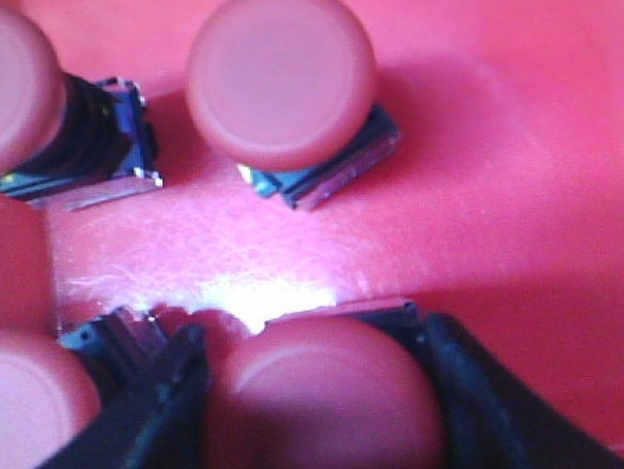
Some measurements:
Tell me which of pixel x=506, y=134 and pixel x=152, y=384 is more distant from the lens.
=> pixel x=506, y=134
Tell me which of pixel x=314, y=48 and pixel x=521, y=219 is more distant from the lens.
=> pixel x=521, y=219
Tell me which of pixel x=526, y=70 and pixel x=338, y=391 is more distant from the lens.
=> pixel x=526, y=70
